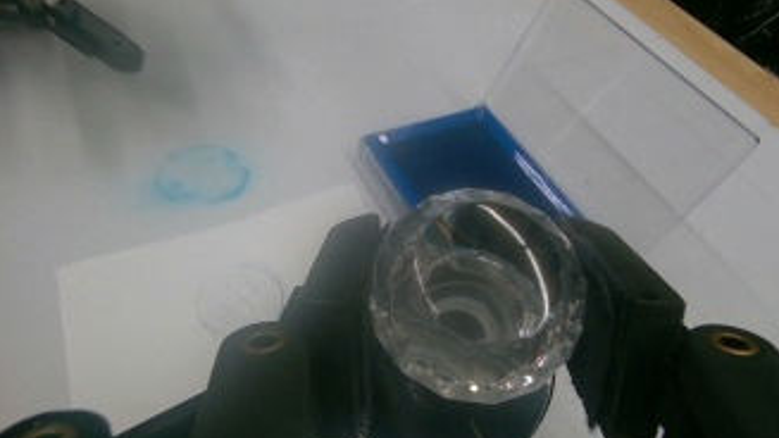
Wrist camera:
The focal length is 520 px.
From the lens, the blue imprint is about 28.0 centimetres away.
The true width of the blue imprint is 4.6 centimetres.
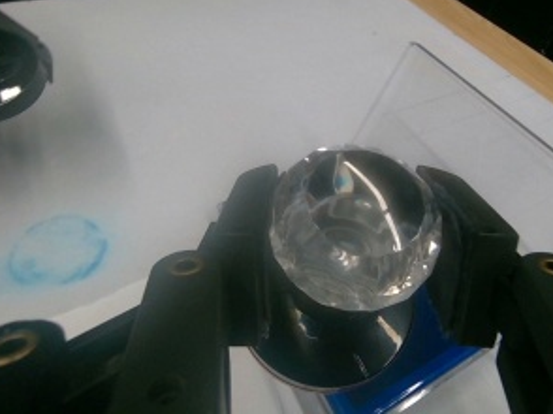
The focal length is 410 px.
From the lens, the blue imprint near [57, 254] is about 21.7 centimetres away.
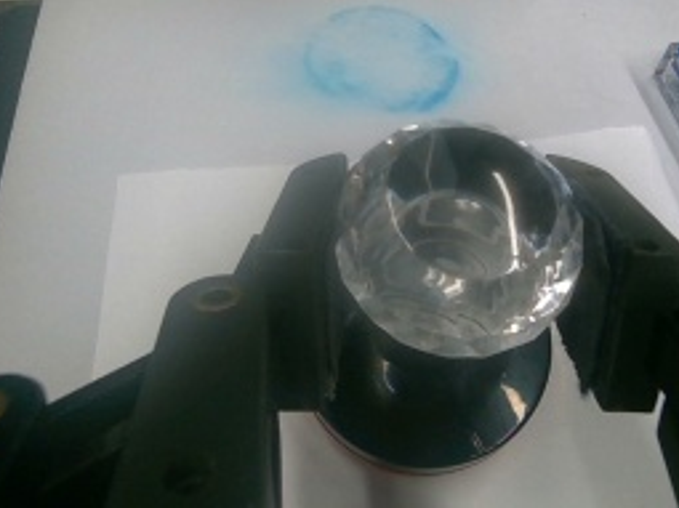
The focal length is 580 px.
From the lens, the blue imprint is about 18.0 centimetres away.
